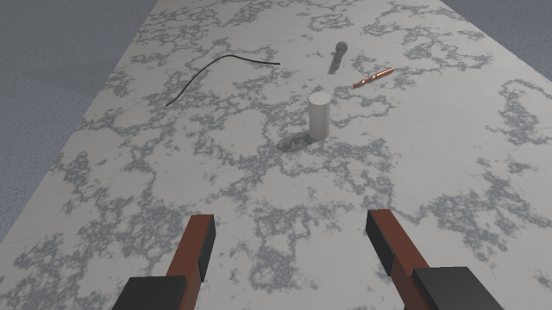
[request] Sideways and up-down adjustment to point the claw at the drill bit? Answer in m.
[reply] Roughly 0.170 m to the right and 0.028 m up.
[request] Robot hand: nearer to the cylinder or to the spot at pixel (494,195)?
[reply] the cylinder
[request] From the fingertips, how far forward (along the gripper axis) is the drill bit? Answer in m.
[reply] 0.361 m or so.
